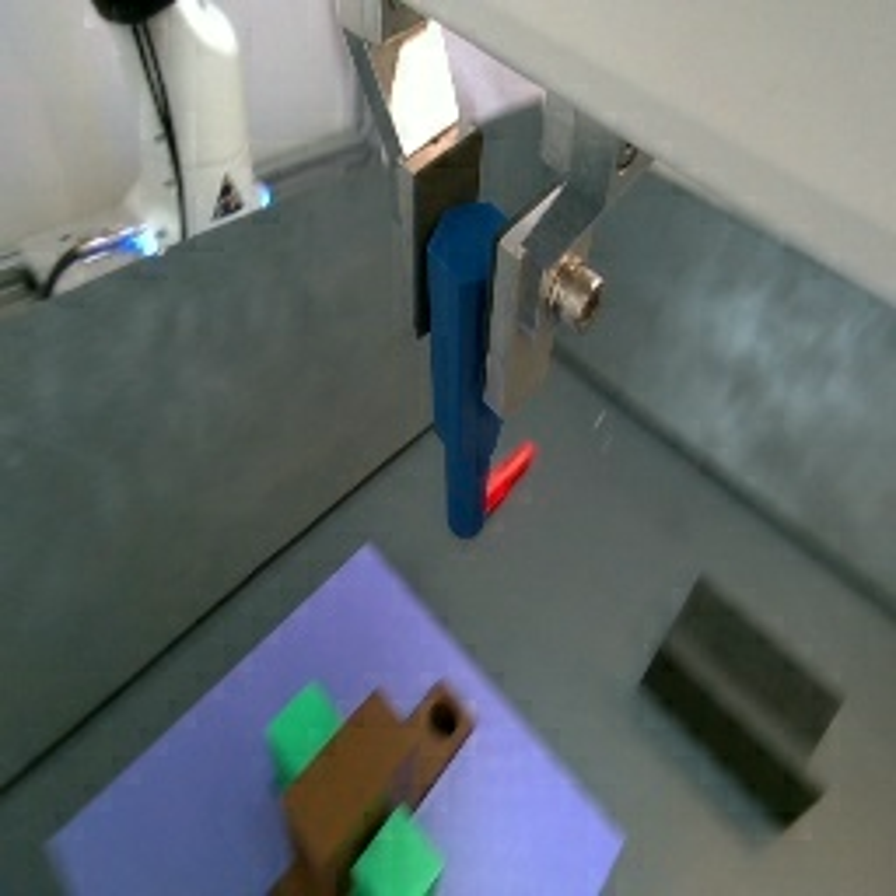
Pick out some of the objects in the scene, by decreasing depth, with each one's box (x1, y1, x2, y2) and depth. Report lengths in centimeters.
red plastic object: [486, 441, 539, 514], 53.8 cm
black block: [644, 581, 840, 822], 44.1 cm
brown block: [406, 682, 476, 808], 35.2 cm
purple square board: [49, 546, 623, 896], 30.9 cm
green block: [266, 682, 343, 791], 29.0 cm
brown block: [284, 693, 416, 892], 24.7 cm

